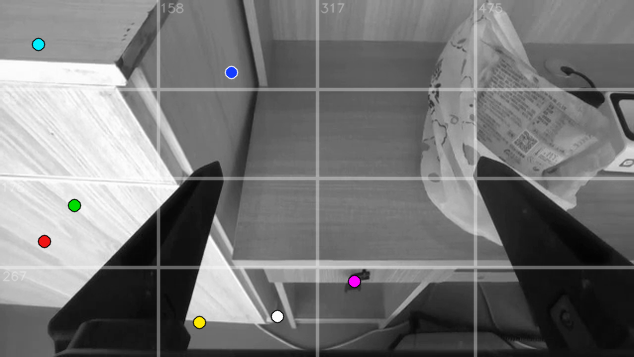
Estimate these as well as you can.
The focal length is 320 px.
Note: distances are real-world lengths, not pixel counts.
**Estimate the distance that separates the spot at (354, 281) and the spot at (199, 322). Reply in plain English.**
Around 29.6 in.

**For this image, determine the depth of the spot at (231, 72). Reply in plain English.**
Around 18.4 in.

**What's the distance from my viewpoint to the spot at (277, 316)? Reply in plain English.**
Roughly 41.4 in from the viewpoint.

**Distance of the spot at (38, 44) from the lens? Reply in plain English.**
Estimated at 9.3 in.

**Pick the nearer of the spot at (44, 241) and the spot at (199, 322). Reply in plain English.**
The spot at (44, 241).

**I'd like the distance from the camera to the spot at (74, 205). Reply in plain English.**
The depth is 15.7 in.

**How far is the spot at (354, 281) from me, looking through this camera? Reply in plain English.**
About 18.6 in from the camera.

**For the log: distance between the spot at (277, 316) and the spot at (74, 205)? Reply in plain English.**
Roughly 30.7 in.

